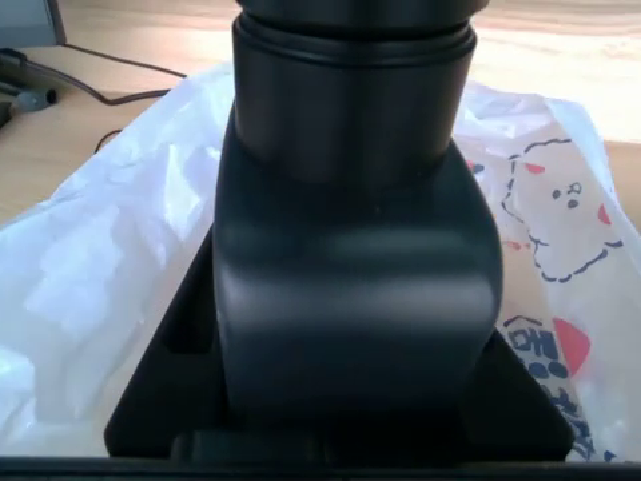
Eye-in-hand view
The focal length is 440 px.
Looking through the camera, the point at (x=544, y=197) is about 0.211 m away.
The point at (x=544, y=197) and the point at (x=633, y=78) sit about 0.241 m from each other.
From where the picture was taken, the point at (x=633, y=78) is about 0.370 m away.
